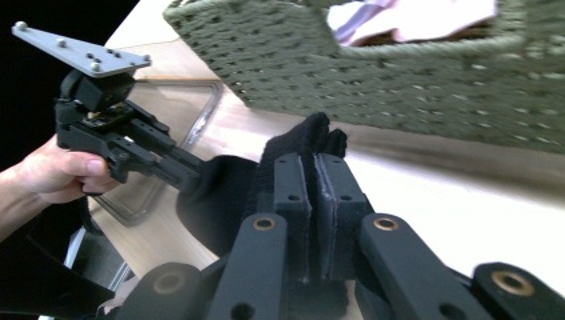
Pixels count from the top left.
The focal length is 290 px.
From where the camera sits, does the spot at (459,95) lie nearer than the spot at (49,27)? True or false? True
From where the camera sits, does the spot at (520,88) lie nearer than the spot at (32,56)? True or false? True
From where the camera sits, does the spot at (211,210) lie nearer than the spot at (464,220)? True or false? False
